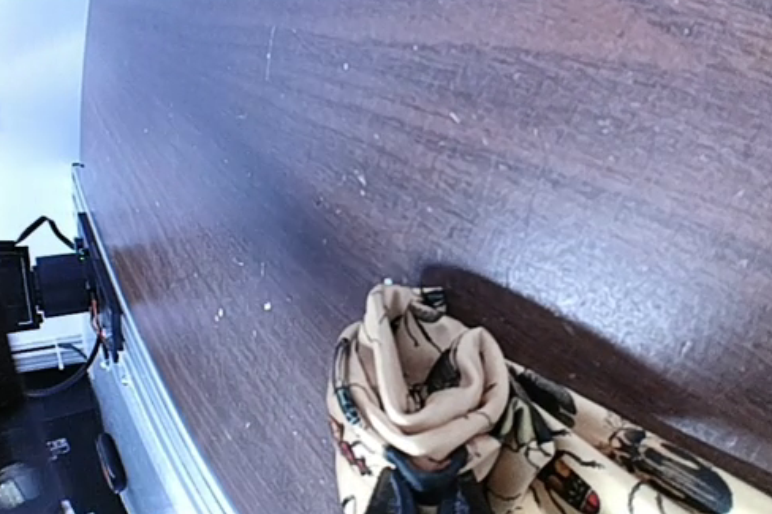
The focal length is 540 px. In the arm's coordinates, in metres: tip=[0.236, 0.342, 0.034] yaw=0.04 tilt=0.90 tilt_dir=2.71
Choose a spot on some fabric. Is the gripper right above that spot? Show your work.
Fabric: at (597, 500)
Spot straight below the gripper: (508, 447)
Error right in the picture: about 0.028 m
Error up in the picture: about 0.002 m
Picture right, in the arm's axes = (cos(yaw), sin(yaw)) = (cos(0.04), sin(0.04)) = (0.999, 0.040)
Picture up, in the arm's axes = (-sin(yaw), cos(yaw)) = (-0.040, 0.999)
Move = error right * picture right + error up * picture up = 0.028 * (0.999, 0.040) + 0.002 * (-0.040, 0.999) = (0.028, 0.003) m
New position = tip + move = (0.236, 0.342) + (0.028, 0.003) = (0.264, 0.345) m
Distance to move = sqrt(0.028^2 + 0.003^2) = 0.028 m
Lined up (within 0.02 m)? 0.028 >= 0.02, so no
